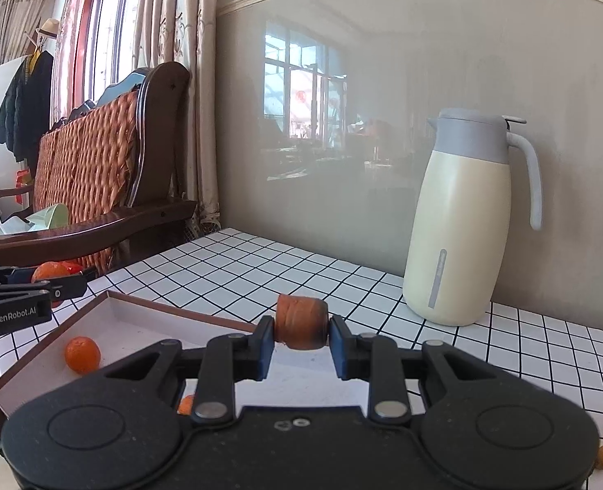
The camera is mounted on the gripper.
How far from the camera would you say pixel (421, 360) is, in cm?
~8 centimeters
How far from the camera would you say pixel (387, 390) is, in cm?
~6 centimeters
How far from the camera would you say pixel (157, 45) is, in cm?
~62 centimeters
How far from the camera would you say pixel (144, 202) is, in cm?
~62 centimeters
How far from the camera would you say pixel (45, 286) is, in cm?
~15 centimeters
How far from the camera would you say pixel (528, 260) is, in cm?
~39 centimeters
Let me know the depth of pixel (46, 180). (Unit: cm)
~115 centimeters
